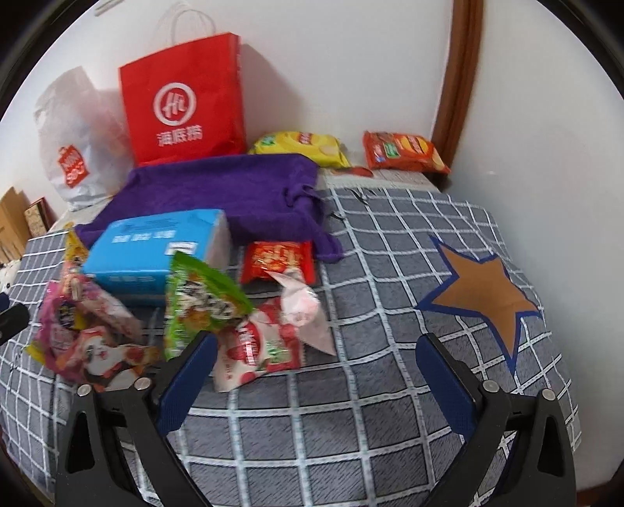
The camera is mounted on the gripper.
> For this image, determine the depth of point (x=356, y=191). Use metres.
roughly 0.352 m
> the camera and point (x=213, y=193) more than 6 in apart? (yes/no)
yes
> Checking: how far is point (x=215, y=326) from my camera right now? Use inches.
roughly 6.0 in
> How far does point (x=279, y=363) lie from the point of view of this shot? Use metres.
roughly 0.165 m
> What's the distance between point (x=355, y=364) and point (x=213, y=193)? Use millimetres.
roughly 319 mm
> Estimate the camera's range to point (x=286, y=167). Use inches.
roughly 14.9 in
